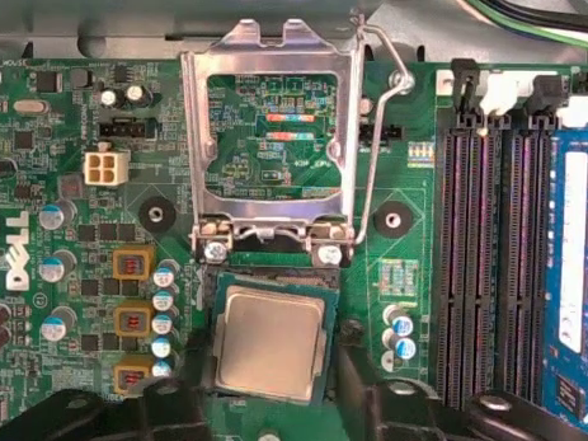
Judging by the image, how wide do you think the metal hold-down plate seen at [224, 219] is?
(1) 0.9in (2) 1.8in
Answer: (2) 1.8in
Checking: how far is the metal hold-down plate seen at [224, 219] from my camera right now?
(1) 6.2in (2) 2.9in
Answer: (1) 6.2in
